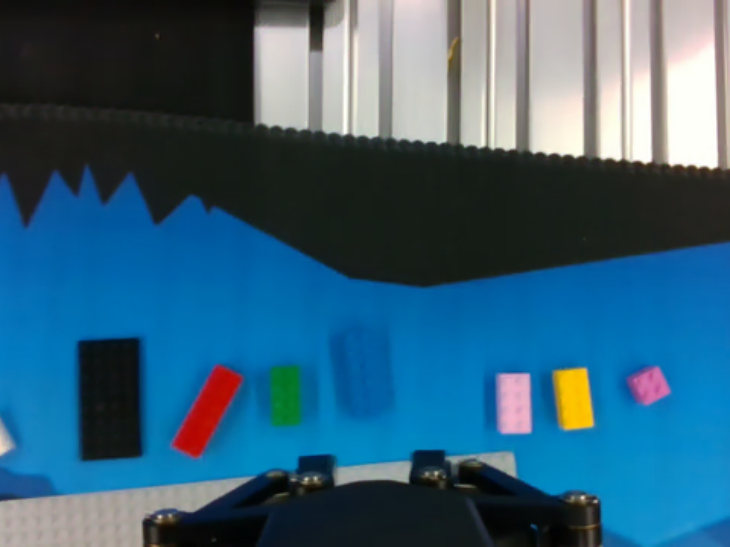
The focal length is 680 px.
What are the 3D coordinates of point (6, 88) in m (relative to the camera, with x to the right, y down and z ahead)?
(-0.199, -0.103, 0.389)

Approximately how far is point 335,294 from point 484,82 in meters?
0.153

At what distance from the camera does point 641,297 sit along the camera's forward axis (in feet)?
1.305

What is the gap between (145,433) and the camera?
1.235 feet

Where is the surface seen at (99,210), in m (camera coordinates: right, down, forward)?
(-0.147, -0.035, 0.386)

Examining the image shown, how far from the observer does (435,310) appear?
39.1 centimetres

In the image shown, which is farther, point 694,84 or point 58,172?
point 694,84

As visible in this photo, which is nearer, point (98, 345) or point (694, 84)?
point (98, 345)

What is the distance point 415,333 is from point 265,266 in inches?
3.67

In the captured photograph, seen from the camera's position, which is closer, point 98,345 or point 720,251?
point 98,345

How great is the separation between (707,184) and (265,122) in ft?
0.861

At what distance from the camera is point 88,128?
389 mm

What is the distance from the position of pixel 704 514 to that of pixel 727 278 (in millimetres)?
137

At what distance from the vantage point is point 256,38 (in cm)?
39.9

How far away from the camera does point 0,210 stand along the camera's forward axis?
0.383 metres

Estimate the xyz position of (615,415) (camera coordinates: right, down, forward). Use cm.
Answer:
(14.4, 8.2, 39.1)

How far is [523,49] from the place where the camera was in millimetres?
408

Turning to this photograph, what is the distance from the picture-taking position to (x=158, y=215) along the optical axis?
1.270 ft

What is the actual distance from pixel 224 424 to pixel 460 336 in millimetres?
140

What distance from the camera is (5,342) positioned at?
37.7 cm

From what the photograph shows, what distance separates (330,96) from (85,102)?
13.7cm
